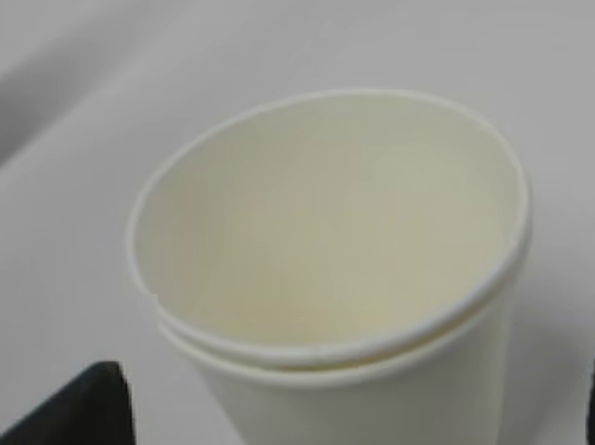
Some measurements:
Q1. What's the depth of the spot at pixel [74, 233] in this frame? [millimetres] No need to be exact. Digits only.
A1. 305

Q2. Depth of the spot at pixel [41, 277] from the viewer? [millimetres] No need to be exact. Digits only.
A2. 290

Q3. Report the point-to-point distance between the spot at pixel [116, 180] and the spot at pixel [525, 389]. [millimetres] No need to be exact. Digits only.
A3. 191

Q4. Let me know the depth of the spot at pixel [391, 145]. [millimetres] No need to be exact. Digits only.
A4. 162

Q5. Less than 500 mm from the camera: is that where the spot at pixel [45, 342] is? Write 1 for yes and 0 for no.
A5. 1

